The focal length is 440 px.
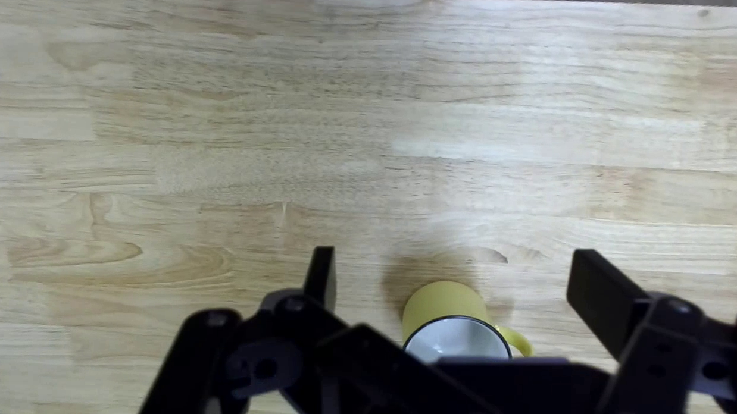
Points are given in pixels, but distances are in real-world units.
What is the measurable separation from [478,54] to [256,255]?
286mm

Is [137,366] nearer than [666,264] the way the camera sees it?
No

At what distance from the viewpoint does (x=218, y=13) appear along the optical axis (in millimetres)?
387

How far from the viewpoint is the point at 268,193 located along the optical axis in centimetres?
42.7

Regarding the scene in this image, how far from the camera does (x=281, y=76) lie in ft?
1.306

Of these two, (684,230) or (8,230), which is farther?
(8,230)

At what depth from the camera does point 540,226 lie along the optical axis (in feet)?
1.382

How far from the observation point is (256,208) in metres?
0.432

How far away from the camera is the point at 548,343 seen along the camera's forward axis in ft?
1.489

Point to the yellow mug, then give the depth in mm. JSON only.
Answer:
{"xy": [444, 307], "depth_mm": 373}

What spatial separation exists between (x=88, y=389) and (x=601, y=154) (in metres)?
0.602

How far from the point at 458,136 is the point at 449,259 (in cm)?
12.2

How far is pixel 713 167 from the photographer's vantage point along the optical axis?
39.9 cm

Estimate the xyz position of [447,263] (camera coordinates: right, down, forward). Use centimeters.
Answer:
(7.9, 5.7, 43.6)

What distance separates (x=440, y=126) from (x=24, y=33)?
38.5 cm

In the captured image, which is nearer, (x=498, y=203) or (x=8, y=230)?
(x=498, y=203)

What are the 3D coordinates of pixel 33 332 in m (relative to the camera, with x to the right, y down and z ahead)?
(-0.368, 0.139, 0.484)

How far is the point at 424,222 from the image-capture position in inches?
16.78
